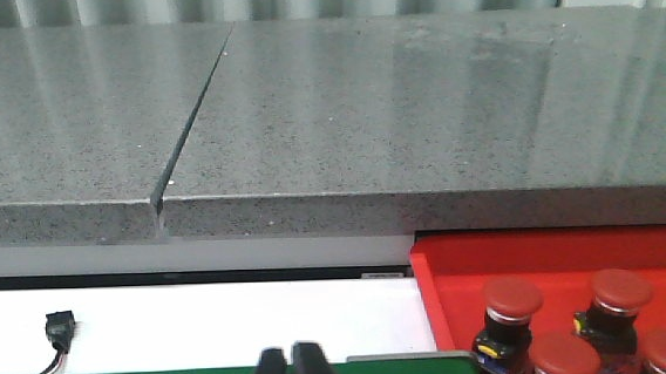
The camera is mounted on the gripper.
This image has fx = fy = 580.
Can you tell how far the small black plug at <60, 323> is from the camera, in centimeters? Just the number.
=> 47.9
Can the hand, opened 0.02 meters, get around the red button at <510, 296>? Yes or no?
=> no
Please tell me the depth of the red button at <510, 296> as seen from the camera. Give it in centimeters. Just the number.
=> 38.2
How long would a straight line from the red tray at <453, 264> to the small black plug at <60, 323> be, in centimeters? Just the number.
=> 34.2
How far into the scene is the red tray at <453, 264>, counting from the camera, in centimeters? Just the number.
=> 52.1
